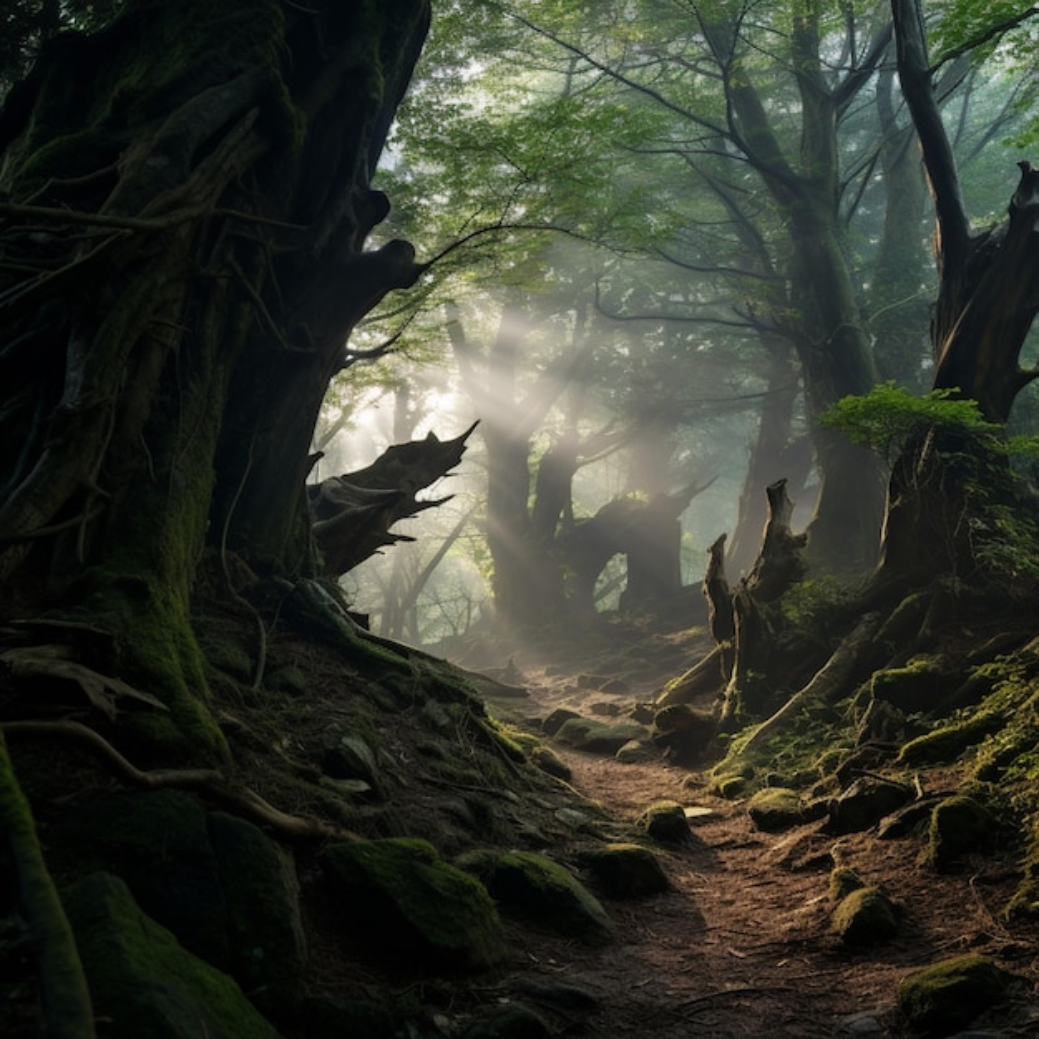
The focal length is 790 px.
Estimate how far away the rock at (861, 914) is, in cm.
394.9
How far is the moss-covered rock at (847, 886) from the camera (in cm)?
445.3
